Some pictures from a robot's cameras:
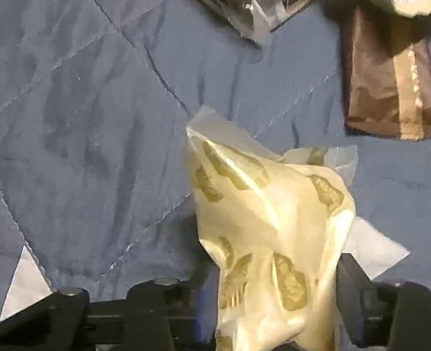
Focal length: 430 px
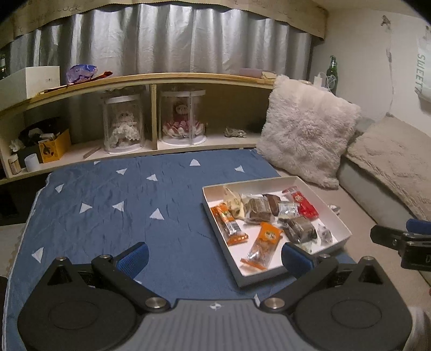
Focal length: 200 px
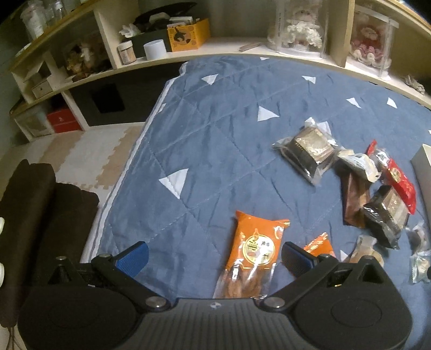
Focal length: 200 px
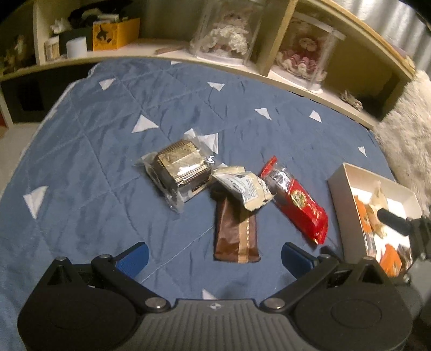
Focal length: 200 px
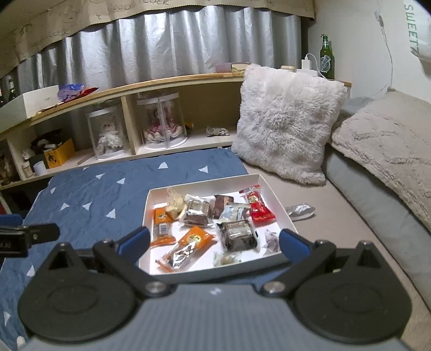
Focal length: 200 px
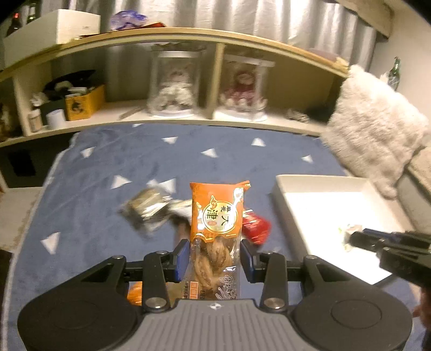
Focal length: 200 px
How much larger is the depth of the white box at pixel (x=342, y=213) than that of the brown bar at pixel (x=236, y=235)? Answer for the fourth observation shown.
5.2 centimeters, approximately.
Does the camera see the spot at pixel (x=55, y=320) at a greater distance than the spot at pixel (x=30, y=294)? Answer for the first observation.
no
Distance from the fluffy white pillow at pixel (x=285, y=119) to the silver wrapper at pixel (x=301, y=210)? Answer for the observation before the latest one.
Looks like 27.6 centimeters.
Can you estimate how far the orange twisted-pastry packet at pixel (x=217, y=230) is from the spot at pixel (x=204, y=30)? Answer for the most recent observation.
approx 52.8 centimeters
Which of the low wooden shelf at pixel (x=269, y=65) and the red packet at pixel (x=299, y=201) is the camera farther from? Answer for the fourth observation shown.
the low wooden shelf
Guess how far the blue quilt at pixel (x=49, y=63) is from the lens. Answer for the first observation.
Looks like 22.1 centimeters.
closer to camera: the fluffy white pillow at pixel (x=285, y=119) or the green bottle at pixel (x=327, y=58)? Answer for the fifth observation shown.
That would be the fluffy white pillow.
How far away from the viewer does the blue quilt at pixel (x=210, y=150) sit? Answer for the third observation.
Estimated at 26.9 centimeters.
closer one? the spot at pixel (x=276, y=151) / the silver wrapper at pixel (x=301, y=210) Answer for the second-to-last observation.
The silver wrapper at pixel (x=301, y=210) is closest.
